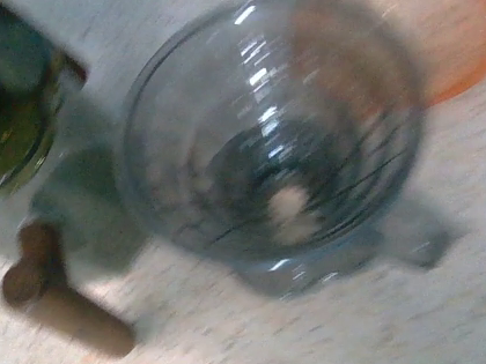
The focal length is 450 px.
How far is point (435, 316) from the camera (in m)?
0.19
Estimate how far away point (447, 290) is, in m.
0.19
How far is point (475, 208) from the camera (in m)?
0.20
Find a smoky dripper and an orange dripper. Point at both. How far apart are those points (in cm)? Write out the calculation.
Smoky dripper: pixel (270, 128), depth ≈ 20.0 cm
Orange dripper: pixel (429, 15), depth ≈ 23.4 cm
Offset in the image plane ≈ 11.3 cm
Depth offset = 23.4 - 20.0 = 3.4 cm
Straight-line distance = sqrt(offset in the image plane^2 + depth offset^2) = sqrt(11.3^2 + 3.4^2) = 11.8 cm
